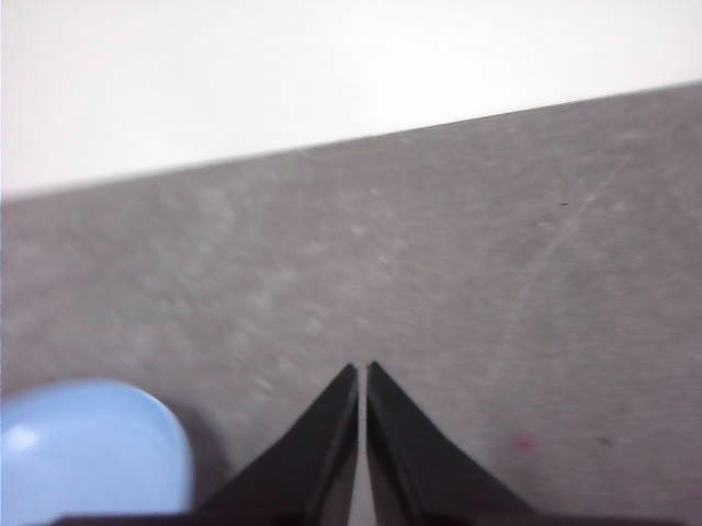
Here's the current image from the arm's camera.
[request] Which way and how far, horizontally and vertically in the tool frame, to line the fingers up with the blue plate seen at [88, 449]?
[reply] Left by 16.3cm / down by 14.0cm
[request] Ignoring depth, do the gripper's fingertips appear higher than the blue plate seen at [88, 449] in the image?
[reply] Yes
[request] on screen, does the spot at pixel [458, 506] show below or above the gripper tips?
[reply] Below
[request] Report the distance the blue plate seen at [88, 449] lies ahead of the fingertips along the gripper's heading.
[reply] 13.2cm
